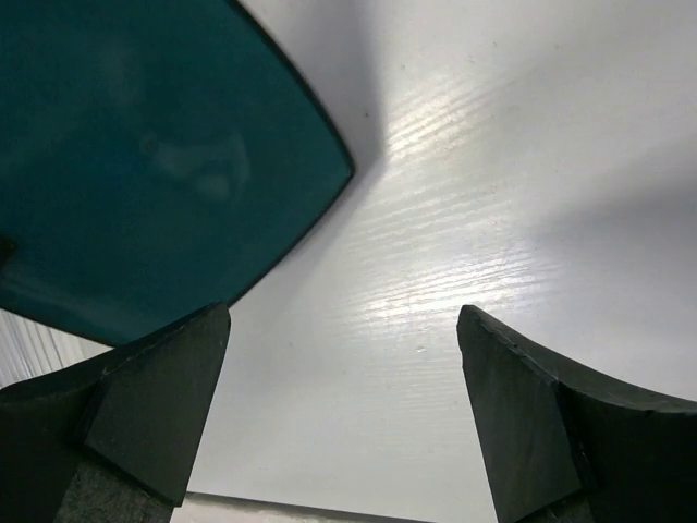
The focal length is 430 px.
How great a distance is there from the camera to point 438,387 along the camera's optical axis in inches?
9.52

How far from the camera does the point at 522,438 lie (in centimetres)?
8.9

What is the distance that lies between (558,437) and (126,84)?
0.20 metres

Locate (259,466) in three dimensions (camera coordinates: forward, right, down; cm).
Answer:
(36.2, -8.3, 17.7)

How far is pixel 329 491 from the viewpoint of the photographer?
1.054 ft

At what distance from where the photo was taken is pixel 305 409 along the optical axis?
1.011 ft

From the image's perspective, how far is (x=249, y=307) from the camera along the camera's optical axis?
1.010 feet

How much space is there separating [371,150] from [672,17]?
0.421 ft

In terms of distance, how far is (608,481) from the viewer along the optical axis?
0.06m

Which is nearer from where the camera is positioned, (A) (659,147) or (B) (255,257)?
(A) (659,147)

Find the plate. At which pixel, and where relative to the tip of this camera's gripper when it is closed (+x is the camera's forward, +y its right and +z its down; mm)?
[143,163], offset (47, -93, -62)

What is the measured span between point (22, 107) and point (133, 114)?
3.9cm

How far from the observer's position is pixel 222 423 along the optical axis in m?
0.37

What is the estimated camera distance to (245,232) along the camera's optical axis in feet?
0.77

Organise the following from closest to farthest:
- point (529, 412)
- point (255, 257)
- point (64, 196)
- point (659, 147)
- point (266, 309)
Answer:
point (529, 412) < point (659, 147) < point (64, 196) < point (255, 257) < point (266, 309)

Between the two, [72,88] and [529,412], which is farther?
[72,88]

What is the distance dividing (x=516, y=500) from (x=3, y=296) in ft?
0.78

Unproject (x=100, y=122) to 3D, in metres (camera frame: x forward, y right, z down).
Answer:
(0.180, -0.109, -0.058)
